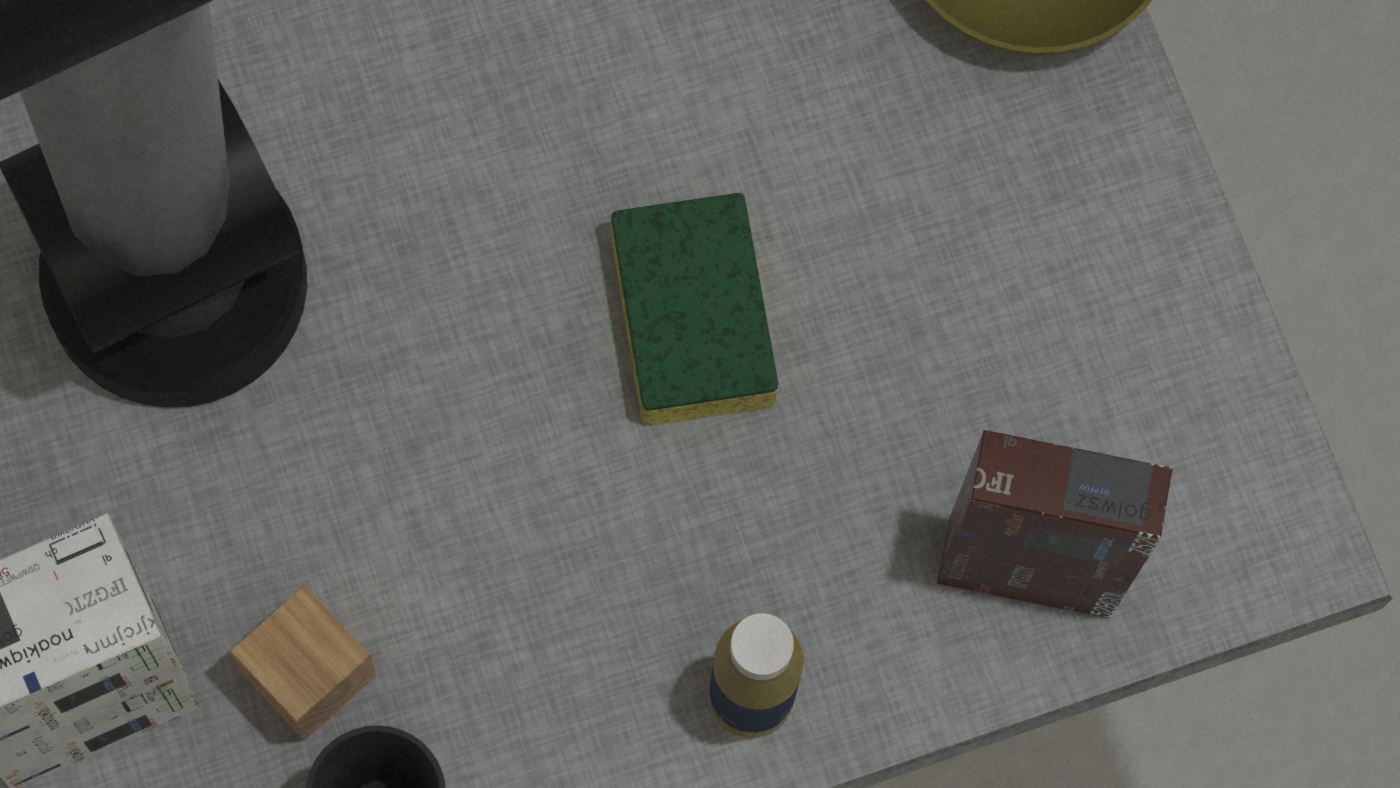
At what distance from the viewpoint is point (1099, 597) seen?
68.35 inches

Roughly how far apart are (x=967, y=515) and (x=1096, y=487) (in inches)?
2.57

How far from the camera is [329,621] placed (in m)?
1.710

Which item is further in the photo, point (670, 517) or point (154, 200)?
point (670, 517)

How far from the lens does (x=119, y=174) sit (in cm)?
140.7

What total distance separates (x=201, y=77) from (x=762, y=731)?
0.546 meters

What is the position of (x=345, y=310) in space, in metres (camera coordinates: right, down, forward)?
(-0.188, -0.044, 1.810)

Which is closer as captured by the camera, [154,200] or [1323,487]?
[154,200]

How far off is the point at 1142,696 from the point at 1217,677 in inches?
2.38

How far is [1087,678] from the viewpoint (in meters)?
1.764

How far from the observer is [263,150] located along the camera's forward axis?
1834mm

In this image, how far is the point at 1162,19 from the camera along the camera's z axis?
2.782 metres

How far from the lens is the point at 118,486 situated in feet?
5.834

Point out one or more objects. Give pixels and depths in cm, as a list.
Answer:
- block [304, 662]: 170.4 cm
- bottle [755, 676]: 164.1 cm

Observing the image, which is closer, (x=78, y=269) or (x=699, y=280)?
(x=78, y=269)

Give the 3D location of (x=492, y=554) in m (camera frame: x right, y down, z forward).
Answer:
(-0.108, 0.083, 1.774)

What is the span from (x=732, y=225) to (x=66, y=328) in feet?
1.148

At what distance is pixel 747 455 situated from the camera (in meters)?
1.793
